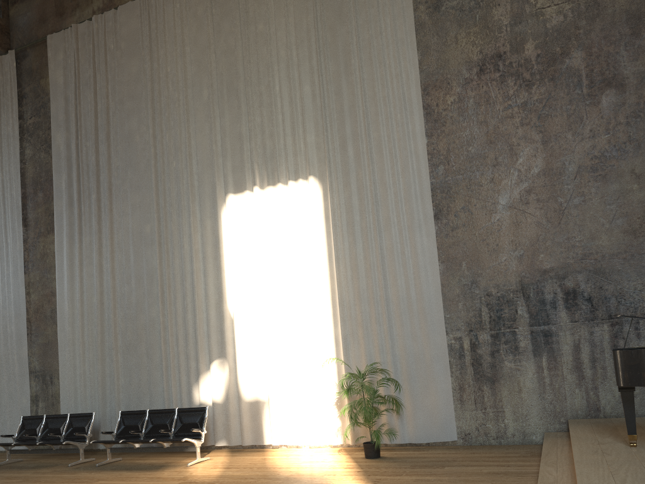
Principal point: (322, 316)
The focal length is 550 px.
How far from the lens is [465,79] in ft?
27.5

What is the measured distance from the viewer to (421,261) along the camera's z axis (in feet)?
27.3

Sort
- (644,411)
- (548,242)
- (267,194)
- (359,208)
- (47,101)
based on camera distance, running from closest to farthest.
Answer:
(644,411) < (548,242) < (359,208) < (267,194) < (47,101)

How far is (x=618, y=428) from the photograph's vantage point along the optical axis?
6499 millimetres

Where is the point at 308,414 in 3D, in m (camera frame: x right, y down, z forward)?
(-0.23, 1.57, 8.92)

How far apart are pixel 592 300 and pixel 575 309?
239 millimetres

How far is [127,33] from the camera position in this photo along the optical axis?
10.8 m

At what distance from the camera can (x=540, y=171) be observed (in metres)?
7.90

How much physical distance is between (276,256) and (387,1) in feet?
14.4

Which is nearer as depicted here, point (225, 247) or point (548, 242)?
point (548, 242)

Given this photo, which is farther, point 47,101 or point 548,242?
point 47,101

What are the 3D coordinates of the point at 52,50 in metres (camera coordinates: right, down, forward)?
(-5.65, -5.58, 11.59)

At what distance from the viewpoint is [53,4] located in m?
11.9

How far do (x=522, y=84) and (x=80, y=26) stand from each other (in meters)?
8.87

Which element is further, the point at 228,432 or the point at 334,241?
the point at 228,432

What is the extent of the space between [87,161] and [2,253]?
2.93 m

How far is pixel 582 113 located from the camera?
7715mm

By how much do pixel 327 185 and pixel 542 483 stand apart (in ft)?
18.9

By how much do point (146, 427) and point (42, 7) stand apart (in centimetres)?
954

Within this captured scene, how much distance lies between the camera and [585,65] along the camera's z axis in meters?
7.73

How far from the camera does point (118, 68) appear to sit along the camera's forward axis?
10859mm

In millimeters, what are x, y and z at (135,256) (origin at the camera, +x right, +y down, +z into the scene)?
(-3543, -1147, 10466)

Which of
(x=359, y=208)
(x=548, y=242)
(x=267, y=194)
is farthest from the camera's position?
(x=267, y=194)
